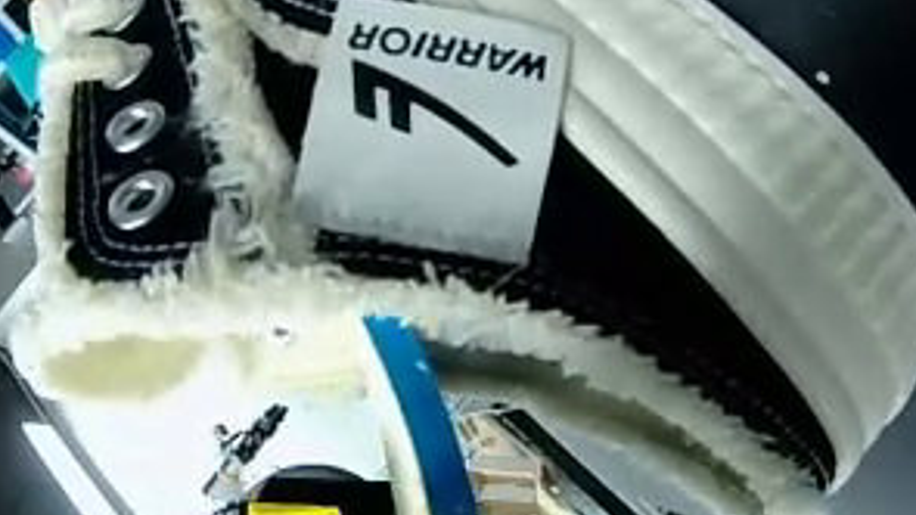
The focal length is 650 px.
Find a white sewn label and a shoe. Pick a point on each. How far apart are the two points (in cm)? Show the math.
White sewn label: at (436, 103), depth ≈ 9.1 cm
Shoe: at (718, 305), depth ≈ 8.7 cm
Offset across the image ≈ 4.9 cm
Depth offset = 9.1 - 8.7 = 0.4 cm
Distance = √(offset across the image² + depth offset²) = √(4.9² + 0.4²) = 4.9 cm
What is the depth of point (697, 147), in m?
0.09
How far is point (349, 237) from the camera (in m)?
0.09
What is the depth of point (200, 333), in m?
0.09
